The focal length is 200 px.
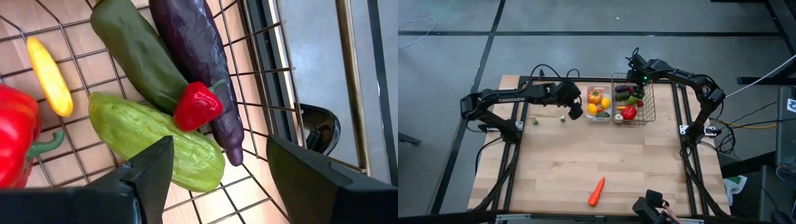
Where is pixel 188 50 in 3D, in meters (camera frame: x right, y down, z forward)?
(-0.007, -0.046, 0.152)

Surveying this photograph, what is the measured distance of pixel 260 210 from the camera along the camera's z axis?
23.3cm

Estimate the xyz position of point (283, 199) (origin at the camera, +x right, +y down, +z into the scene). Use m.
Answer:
(0.038, 0.038, 0.088)

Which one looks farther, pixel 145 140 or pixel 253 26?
pixel 253 26

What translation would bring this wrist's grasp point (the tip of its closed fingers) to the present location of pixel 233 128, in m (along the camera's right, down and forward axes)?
(0.021, -0.004, 0.069)

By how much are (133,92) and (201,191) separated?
0.106 m

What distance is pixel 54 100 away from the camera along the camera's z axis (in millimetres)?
157

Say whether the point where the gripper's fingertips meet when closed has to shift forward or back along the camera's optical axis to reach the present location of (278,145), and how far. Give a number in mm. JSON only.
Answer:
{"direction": "back", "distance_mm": 18}

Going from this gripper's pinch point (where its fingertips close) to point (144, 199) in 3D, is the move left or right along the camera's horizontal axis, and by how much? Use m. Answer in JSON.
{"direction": "left", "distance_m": 0.029}

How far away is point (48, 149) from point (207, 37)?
0.473 feet

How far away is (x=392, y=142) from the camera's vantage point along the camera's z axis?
1.444 m

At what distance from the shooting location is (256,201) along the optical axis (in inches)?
9.09

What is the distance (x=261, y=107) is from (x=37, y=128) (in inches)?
7.68

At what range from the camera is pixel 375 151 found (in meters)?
1.420

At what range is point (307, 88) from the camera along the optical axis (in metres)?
1.183

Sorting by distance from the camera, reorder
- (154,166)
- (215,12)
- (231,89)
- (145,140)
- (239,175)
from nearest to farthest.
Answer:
(154,166) → (145,140) → (231,89) → (215,12) → (239,175)

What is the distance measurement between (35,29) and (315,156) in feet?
0.704

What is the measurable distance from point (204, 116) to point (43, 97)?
139 millimetres

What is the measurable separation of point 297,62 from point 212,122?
116.1 centimetres

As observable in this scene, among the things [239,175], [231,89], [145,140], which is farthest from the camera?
[239,175]

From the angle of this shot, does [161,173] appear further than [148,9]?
No

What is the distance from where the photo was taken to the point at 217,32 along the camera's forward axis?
0.157 metres

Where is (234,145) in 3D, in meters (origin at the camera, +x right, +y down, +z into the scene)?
(0.033, 0.030, 0.182)

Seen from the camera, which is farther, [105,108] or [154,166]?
[105,108]

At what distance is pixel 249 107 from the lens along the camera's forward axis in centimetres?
20.9

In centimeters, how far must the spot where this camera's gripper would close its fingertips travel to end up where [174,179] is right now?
6.1

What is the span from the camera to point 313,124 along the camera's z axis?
212 mm
